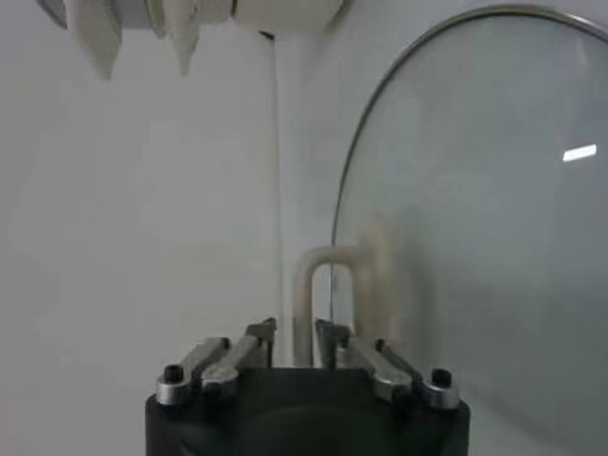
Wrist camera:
Q1. Which of the two, the point at (x=103, y=141) or the point at (x=437, y=254), is further from the camera?
A1. the point at (x=103, y=141)

Q2. Depth estimate for the point at (x=321, y=241), please.
A2. approx. 405 millimeters

Q3. How far from the camera would you say the point at (x=431, y=177) is?
A3. approx. 217 millimeters

Q4. Tell me the distance from the camera to the point at (x=68, y=276).
A4. approx. 533 millimeters

Q5. What's the depth of the point at (x=58, y=130) in this frame?
A5. approx. 544 millimeters

